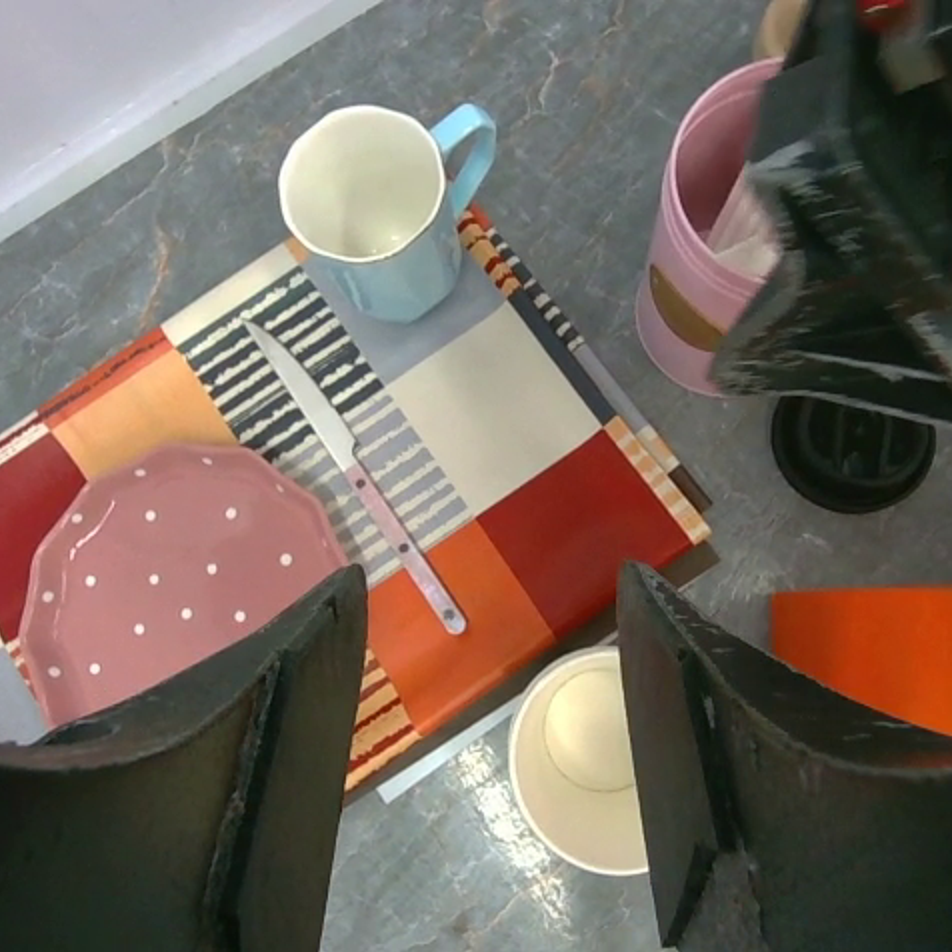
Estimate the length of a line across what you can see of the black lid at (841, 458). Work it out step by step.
Actual size ≈ 8.2 cm
Edges: (773, 442), (923, 478)
Apparent size = √((923 − 773)² + (478 − 442)²) = 154 px
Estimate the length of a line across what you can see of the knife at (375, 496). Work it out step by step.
Actual size ≈ 21.9 cm
Edges: (267, 332), (463, 629)
Apparent size = √((463 − 267)² + (629 − 332)²) = 356 px
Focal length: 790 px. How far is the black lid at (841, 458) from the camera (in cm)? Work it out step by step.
Depth = focal length × actual size ÷ apparent size = 790 × 8.2 ÷ 154 = 42.1 cm
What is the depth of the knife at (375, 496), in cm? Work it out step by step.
Depth = focal length × actual size ÷ apparent size = 790 × 21.9 ÷ 356 = 48.6 cm
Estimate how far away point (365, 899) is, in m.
0.429
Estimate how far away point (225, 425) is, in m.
0.480
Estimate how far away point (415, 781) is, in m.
0.437
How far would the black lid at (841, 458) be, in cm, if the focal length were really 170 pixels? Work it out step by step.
Depth = focal length × actual size ÷ apparent size = 170 × 8.2 ÷ 154 = 9.1 cm
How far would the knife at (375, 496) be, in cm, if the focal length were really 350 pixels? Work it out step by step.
Depth = focal length × actual size ÷ apparent size = 350 × 21.9 ÷ 356 = 21.5 cm
